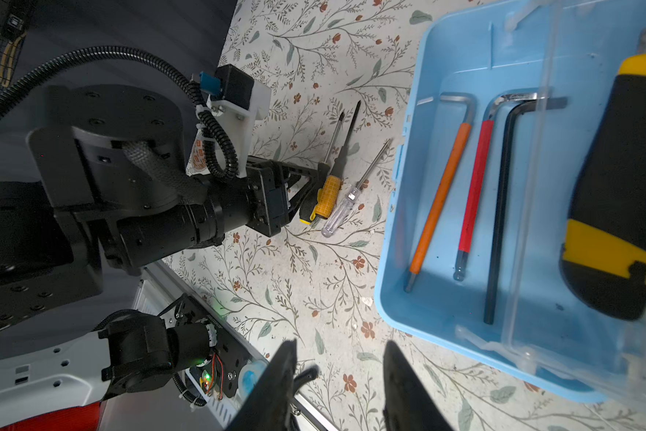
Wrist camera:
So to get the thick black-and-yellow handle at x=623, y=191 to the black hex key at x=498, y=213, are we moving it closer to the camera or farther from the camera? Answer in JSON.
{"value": "farther"}

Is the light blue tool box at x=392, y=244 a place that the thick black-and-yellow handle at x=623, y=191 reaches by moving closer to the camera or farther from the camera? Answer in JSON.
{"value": "farther"}

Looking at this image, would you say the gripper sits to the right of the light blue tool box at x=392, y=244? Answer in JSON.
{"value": false}

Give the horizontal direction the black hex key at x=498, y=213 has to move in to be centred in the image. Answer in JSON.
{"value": "left"}

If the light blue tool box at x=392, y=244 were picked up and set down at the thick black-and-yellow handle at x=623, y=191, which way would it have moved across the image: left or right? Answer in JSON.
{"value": "right"}

